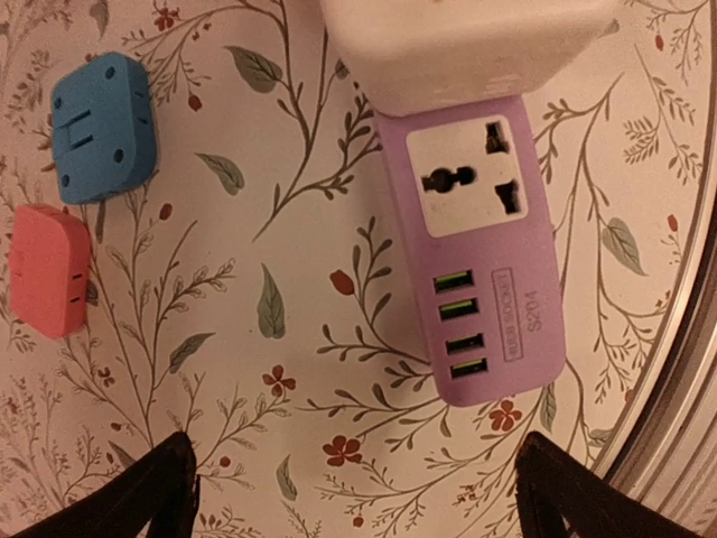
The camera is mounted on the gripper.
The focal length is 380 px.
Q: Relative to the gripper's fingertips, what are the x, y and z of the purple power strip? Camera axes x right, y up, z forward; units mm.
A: [47, 23, 28]
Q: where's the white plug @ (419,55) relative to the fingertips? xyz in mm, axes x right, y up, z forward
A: [11, 89, -33]
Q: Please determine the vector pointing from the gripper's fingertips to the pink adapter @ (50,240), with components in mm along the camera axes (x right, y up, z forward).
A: [-149, 64, 53]
